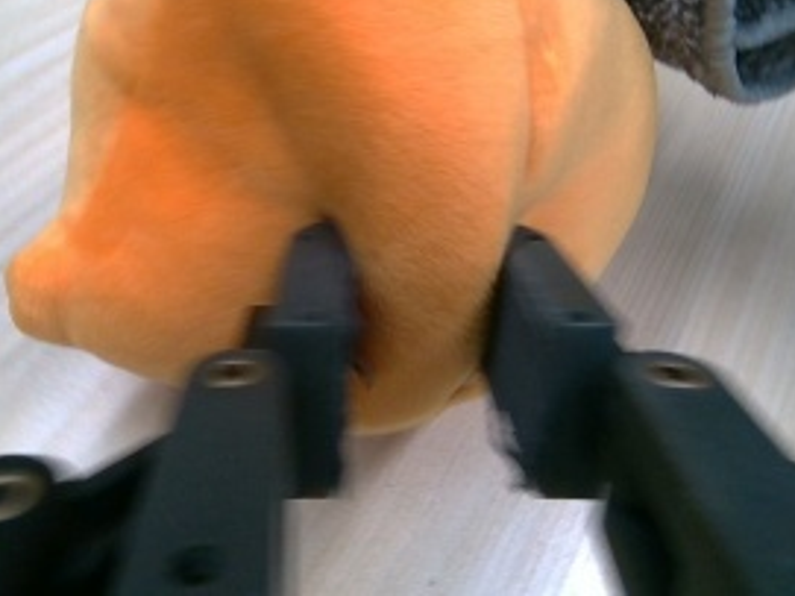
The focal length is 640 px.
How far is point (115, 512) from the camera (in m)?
0.066
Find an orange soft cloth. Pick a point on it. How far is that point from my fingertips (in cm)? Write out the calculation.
Where the fingertips would meet: pixel (415, 286), depth ≈ 11.4 cm
Orange soft cloth: pixel (362, 57), depth ≈ 8.4 cm
Forward = object depth - fingertip depth = 8.4 - 11.4 = -3.0 cm
Right of the fingertips ≈ -0.9 cm
Down from the fingertips ≈ -3.2 cm
Distance = sqrt(forward^2 + right^2 + down^2) = sqrt((-3.0)^2 + (-0.9)^2 + (-3.2)^2) = 4.5 cm
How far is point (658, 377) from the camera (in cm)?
7.1
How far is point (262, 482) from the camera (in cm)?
5.5
